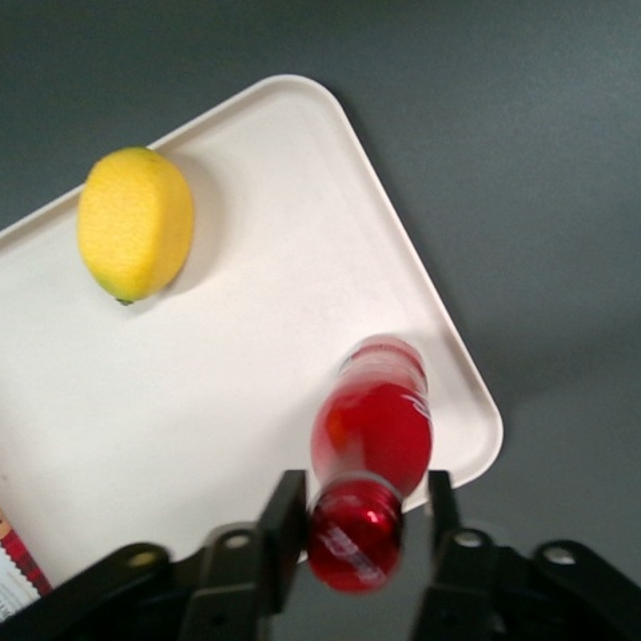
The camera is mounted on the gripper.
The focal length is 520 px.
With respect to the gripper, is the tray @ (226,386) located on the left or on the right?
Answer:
The answer is left.
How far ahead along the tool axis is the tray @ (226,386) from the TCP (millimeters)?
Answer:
162 millimeters.
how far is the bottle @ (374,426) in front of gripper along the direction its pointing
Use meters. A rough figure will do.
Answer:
0.02 meters in the pointing direction.
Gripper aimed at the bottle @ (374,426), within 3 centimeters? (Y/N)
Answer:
Y
